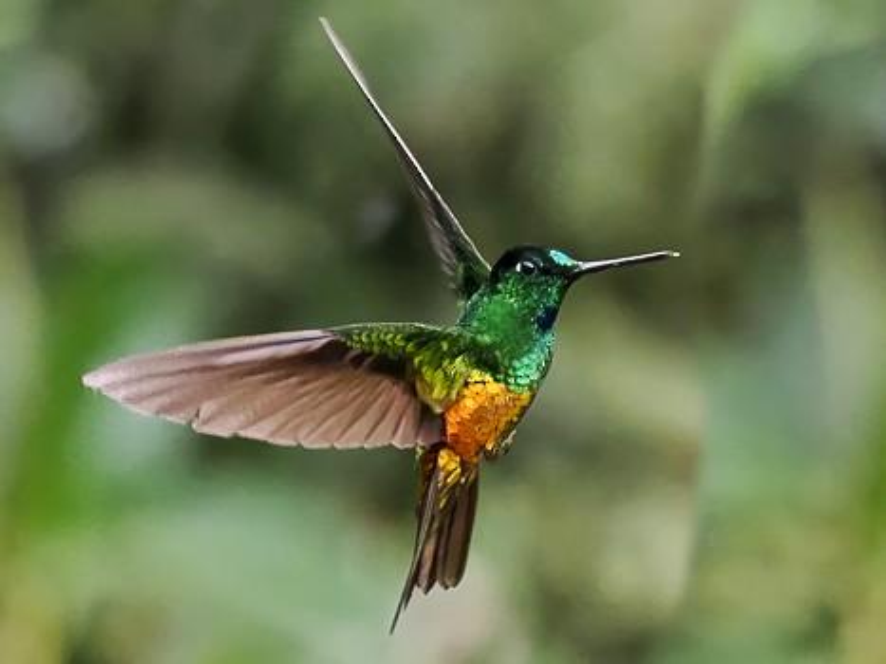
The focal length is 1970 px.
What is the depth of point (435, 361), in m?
0.486
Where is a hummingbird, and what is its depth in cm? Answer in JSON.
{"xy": [386, 372], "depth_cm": 48.5}
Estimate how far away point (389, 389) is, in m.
0.489
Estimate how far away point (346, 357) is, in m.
0.466
